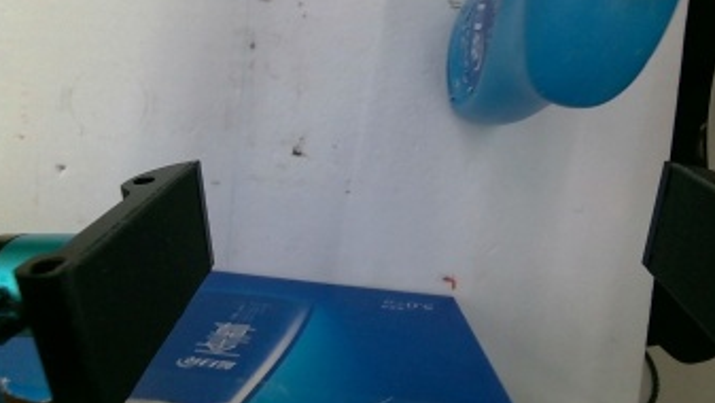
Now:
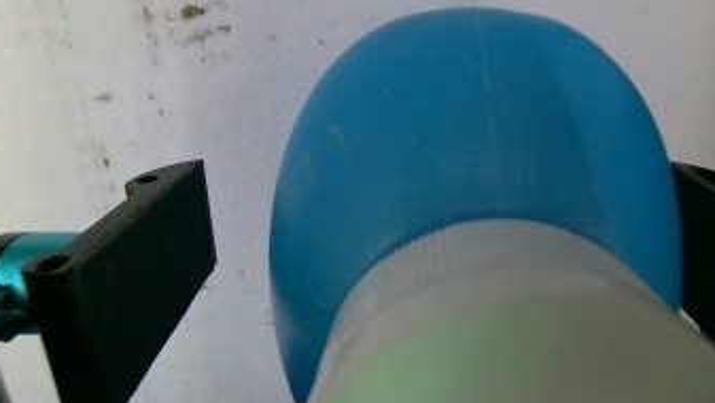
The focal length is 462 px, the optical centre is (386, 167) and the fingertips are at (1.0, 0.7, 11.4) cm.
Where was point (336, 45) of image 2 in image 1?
out of view
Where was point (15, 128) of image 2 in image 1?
[190, 10]
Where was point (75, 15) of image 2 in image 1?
out of view
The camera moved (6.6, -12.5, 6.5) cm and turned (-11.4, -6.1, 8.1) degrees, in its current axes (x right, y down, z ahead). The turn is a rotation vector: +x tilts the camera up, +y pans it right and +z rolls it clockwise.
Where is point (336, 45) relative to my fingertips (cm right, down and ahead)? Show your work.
In image 1: out of view, so can't triangulate
Estimated depth ≈ 20.8 cm
Right of the camera = (x - centre x) × depth / focal length = (336 - 386) × 20.8 / 462 = -2.3 cm
Down from the camera = (y - centre y) × depth / focal length = (45 - 167) × 20.8 / 462 = -5.5 cm
Offset = (right, down, depth) - fingertips = (-2.3, -5.5, 20.8) - (1.0, 0.7, 11.4) = (-3.3, -6.2, 9.4) cm
Between the fingers? no
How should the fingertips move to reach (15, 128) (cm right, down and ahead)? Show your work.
In image 1: (190, 10)
Lens distortion: small
Corrected for the turn = (190, 10) rotated by (11.4, 6.1, -8.1) degrees = (205, -63)
Parallax in y = -63 - 128 = -191 px
Pixels from centre = -63 - 167 = -230 px
Depth = (focal length × move down - pixels from centre × move ahead) / parallax = (462 × (-12.5) - (-230) × 6.5) / (-191) = (-5775 - (-1495)) / (-191) = -4280 / (-191) = 22.4 cm
Right of the camera ≈ -18.2 cm
Down from the camera ≈ -1.9 cm
Offset = (right, down, depth) - fingertips = (-18.2, -1.9, 22.4) - (1.0, 0.7, 11.4) = (-19.2, -2.6, 11.0) cm
Between the fingers? no
